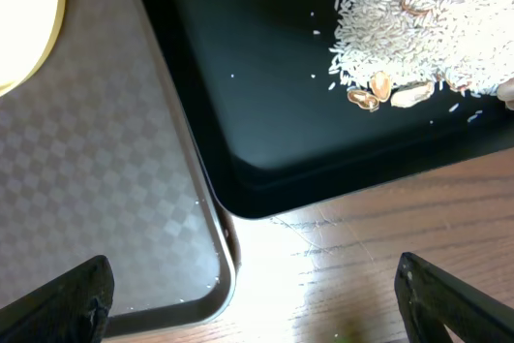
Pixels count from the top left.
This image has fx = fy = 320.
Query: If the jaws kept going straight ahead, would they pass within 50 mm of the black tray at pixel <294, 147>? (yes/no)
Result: Yes.
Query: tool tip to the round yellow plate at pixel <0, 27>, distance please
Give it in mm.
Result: Roughly 271 mm.
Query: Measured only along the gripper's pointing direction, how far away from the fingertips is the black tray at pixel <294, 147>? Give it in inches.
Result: Roughly 5.7 in.
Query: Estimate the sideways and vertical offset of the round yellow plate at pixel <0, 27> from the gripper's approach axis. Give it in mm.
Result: Left by 187 mm; up by 70 mm.
